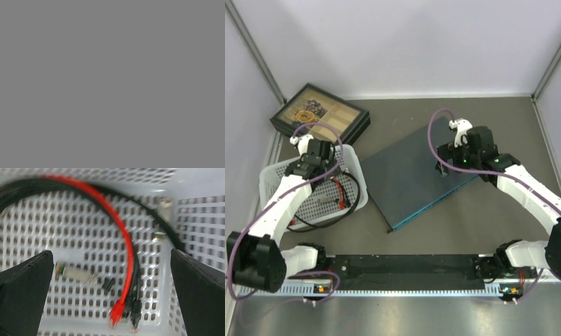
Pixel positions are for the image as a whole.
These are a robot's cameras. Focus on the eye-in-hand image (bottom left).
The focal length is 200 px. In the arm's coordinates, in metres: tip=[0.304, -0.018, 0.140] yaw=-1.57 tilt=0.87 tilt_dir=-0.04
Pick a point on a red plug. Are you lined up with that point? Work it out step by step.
Red plug: pixel (117, 314)
Spot straight below the gripper: (108, 242)
Offset right in the picture ≈ 0.011 m
Offset up in the picture ≈ -0.091 m
Picture right, in the arm's axes = (cos(yaw), sin(yaw)) = (cos(-1.57), sin(-1.57)) = (0.001, -1.000)
Picture up, in the arm's axes = (-sin(yaw), cos(yaw)) = (1.000, 0.001)
Move = offset right * picture right + offset up * picture up = 0.011 * (0.001, -1.000) + (-0.091) * (1.000, 0.001) = (-0.091, -0.011) m
Target = tip + move = (0.304, -0.018) + (-0.091, -0.011) = (0.213, -0.029) m
Length of the move = sqrt((-0.091)^2 + (-0.011)^2) = 0.092 m
Lined up (within 0.02 m)? 0.092 >= 0.02, so no
